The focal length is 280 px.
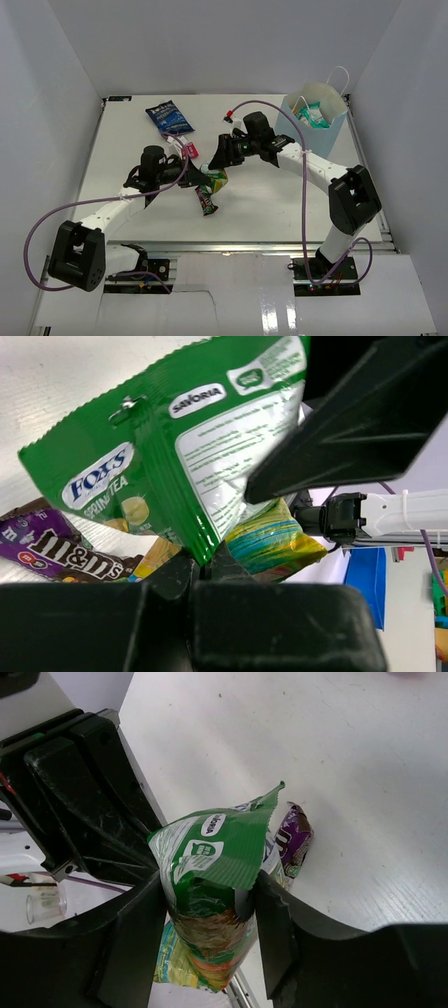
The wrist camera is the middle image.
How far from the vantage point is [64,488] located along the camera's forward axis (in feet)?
0.382

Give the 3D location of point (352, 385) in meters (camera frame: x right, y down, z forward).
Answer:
(0.048, -0.043, 0.097)

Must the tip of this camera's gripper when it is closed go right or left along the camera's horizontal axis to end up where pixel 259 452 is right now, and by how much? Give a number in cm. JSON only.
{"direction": "right", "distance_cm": 2.1}

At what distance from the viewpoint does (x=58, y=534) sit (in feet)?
0.654

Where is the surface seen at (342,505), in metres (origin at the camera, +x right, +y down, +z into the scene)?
(0.222, -0.002, 0.490)

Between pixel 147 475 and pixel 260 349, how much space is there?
0.062 m

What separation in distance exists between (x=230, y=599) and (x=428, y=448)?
792mm

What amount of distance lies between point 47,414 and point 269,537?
20.8cm

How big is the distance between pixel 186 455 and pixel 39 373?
20.1 centimetres

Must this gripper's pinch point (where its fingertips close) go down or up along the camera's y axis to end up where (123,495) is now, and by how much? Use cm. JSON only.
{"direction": "up", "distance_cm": 2.1}

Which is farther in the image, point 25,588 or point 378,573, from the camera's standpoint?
point 378,573

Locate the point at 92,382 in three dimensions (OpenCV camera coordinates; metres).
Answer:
(-0.119, -0.117, 0.256)

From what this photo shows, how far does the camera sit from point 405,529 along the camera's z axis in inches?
17.15

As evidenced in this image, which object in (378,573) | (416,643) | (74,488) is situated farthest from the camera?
(416,643)

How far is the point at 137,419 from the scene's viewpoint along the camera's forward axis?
0.107 m

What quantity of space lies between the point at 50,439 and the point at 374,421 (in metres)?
0.138

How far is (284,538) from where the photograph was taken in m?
0.144

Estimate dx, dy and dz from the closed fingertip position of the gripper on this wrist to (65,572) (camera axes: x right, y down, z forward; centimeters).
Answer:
(-11.1, 3.3, 5.9)

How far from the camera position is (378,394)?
0.100 metres

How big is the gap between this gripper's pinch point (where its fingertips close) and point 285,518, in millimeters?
43

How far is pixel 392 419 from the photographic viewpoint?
4.63 inches

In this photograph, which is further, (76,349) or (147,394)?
(76,349)

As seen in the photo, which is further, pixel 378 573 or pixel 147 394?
pixel 378 573

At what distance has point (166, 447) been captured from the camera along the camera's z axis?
0.334 feet

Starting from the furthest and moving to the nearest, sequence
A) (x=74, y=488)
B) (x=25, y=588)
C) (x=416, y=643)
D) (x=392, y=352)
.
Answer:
(x=416, y=643) → (x=74, y=488) → (x=392, y=352) → (x=25, y=588)

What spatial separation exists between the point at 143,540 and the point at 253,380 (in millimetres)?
229

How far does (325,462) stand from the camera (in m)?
0.119
